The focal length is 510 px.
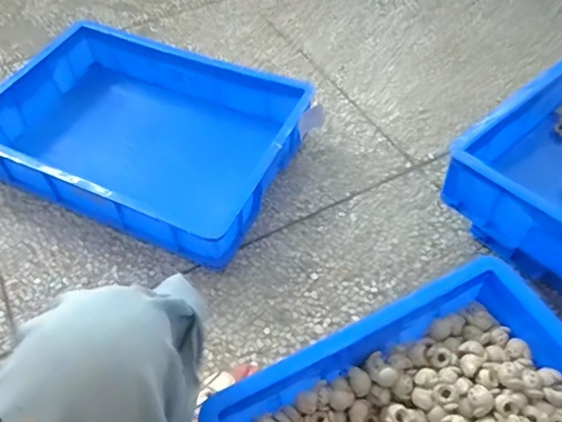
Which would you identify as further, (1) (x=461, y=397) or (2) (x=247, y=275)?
(2) (x=247, y=275)

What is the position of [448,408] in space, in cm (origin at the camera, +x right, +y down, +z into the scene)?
(18.6, 22.0, 57.8)

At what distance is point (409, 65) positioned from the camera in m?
1.221

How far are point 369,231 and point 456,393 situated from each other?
1.320ft

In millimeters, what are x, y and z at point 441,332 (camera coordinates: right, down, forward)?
(189, 144, 612)

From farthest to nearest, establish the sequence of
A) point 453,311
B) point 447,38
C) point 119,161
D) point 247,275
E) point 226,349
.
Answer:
point 447,38
point 119,161
point 247,275
point 226,349
point 453,311

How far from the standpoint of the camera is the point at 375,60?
122.7 cm

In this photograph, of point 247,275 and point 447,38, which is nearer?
point 247,275

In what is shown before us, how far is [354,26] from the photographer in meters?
1.303

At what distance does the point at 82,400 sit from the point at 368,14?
1.240m

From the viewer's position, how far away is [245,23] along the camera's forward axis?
4.389ft

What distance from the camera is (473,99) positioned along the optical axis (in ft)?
3.803

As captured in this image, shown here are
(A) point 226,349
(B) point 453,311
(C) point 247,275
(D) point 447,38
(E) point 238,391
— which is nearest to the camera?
(E) point 238,391

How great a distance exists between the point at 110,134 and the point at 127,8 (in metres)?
0.488

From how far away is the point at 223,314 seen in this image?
2.800 ft

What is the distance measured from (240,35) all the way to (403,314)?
36.66 inches

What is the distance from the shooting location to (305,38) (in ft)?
4.232

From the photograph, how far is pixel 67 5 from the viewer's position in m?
1.363

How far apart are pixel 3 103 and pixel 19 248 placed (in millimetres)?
299

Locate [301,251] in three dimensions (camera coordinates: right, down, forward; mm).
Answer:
(37, 73, 924)

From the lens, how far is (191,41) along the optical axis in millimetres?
1271

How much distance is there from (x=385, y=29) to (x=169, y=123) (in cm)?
61.0

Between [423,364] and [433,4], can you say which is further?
[433,4]
